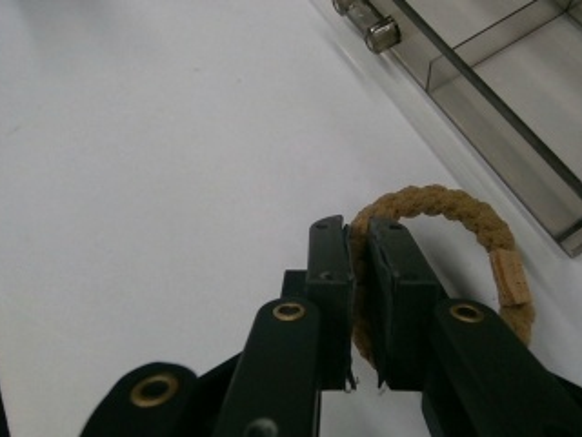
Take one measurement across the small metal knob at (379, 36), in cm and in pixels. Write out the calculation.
Actual size: about 1.2 cm
Edge pixels: (365, 43), (396, 28)
Size in pixels = sqrt((396 - 365)^2 + (43 - 28)^2) = 34 px
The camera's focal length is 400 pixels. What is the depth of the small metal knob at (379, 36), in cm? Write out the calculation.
Distance from the camera = focal length * actual size / size in pixels = 400 * 1.2 / 34 = 14.1 cm
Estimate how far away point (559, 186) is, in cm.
11.0
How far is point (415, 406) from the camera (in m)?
0.117
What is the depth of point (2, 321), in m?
0.149
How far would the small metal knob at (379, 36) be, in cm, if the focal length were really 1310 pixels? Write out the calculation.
Distance from the camera = focal length * actual size / size in pixels = 1310 * 1.2 / 34 = 46.2 cm
